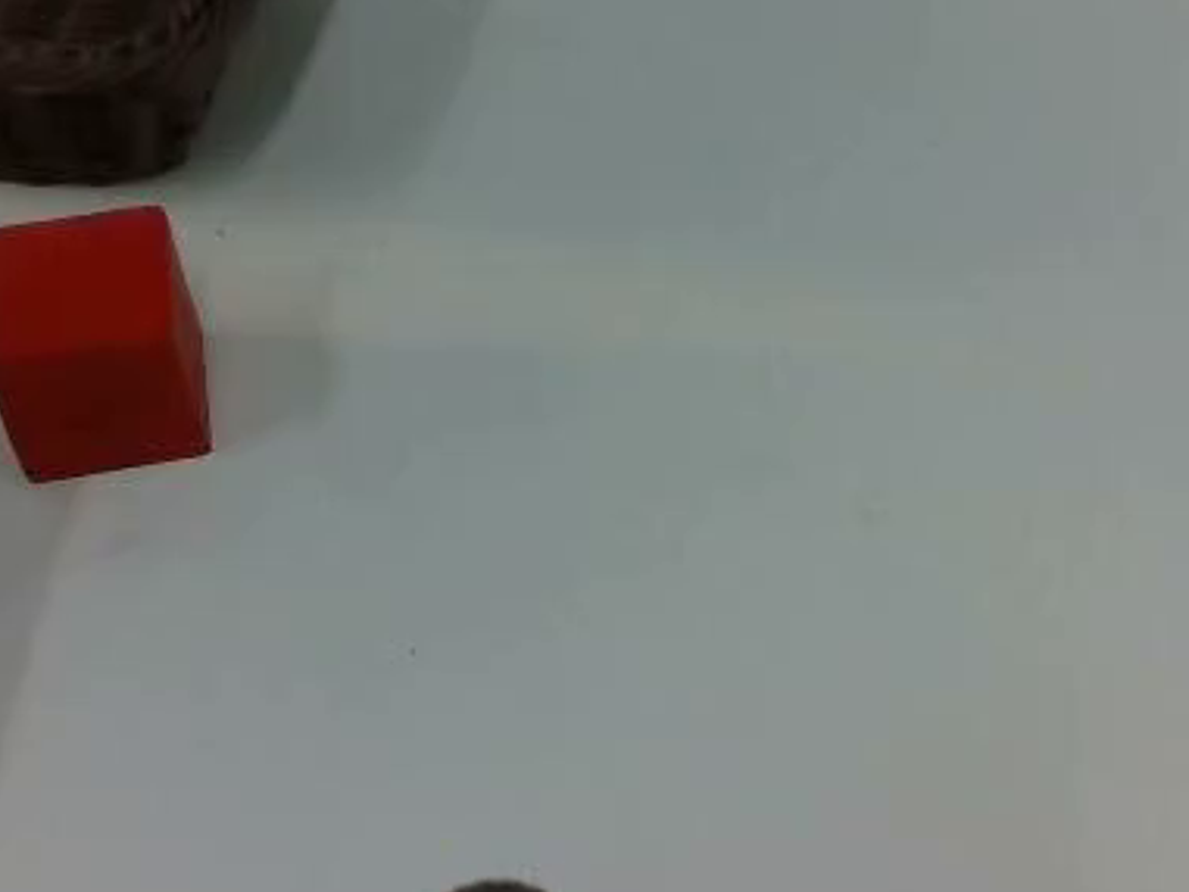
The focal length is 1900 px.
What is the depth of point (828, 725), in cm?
44.8
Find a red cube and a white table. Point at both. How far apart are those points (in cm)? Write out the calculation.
Red cube: pixel (98, 341), depth ≈ 46.9 cm
White table: pixel (953, 378), depth ≈ 51.9 cm
Difference across the image ≈ 21.9 cm
Depth difference = 51.9 − 46.9 = 5.0 cm
Total distance = √(difference across the image² + depth difference²) = √(21.9² + 5.0²) = 22.5 cm
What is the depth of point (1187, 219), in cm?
55.8
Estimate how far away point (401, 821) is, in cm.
43.5
